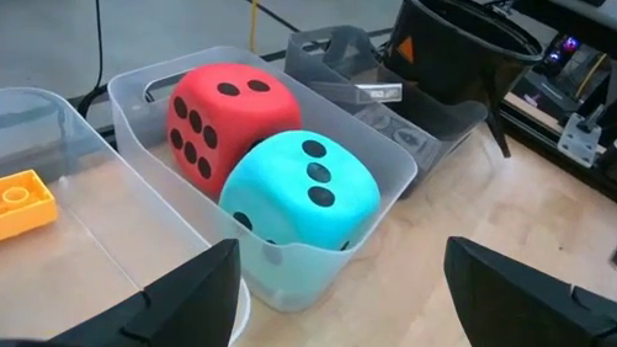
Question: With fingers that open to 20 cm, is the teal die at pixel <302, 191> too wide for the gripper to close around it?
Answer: no

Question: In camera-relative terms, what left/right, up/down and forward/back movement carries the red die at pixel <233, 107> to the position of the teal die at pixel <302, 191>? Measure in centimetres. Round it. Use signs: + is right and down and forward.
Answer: (+5, +6, -4)

